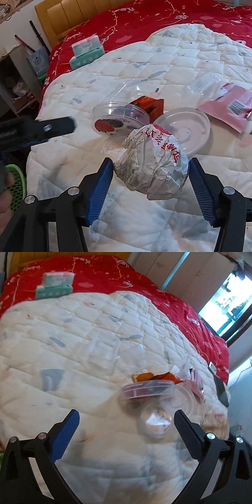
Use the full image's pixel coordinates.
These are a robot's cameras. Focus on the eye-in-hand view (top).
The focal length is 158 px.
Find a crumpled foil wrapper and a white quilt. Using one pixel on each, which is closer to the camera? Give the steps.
Crumpled foil wrapper: at (153, 164), depth: about 10.4 cm
White quilt: at (240, 152), depth: about 18.6 cm
Comparison: 10.4 < 18.6
Closer: crumpled foil wrapper
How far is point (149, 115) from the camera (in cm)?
23.4
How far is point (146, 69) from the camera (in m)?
0.423
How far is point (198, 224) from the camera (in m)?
0.153
